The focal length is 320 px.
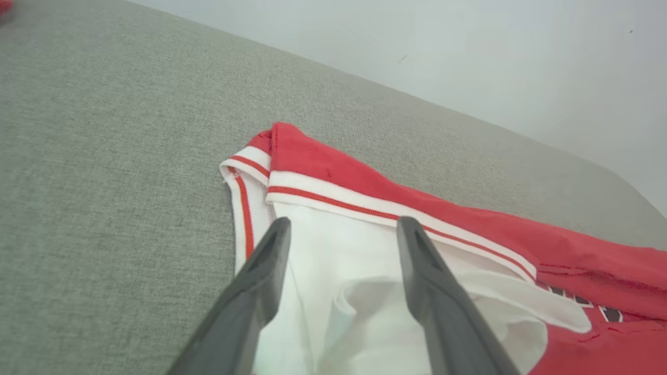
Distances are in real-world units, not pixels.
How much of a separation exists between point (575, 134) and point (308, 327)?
0.82 meters

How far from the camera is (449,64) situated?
1.900 ft

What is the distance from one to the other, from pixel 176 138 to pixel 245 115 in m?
0.05

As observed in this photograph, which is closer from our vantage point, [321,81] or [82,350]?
[82,350]

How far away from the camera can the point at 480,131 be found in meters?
0.41

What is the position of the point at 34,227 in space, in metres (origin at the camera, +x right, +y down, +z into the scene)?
(-0.124, 0.016, 0.129)

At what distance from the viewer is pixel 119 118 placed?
18.8cm

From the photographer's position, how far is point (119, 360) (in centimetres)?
10.9

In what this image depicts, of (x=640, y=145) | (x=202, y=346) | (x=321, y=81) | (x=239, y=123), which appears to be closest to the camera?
(x=202, y=346)

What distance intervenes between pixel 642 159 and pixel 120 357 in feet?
3.63

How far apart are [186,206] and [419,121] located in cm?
26.3

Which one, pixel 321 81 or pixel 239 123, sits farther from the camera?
pixel 321 81

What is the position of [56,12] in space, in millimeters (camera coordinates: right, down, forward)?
(-216, -137, 256)

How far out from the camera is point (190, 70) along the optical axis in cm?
25.2

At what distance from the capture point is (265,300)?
8.1 cm

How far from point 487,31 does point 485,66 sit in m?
0.06

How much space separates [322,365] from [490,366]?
8.1 centimetres

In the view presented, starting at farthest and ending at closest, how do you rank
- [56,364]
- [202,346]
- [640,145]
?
[640,145] → [56,364] → [202,346]

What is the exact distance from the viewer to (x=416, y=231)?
0.10 m

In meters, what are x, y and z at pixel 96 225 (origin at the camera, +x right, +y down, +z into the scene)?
(-0.104, 0.017, 0.139)

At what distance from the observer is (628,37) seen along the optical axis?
58.2 centimetres

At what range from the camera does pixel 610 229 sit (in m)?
0.34
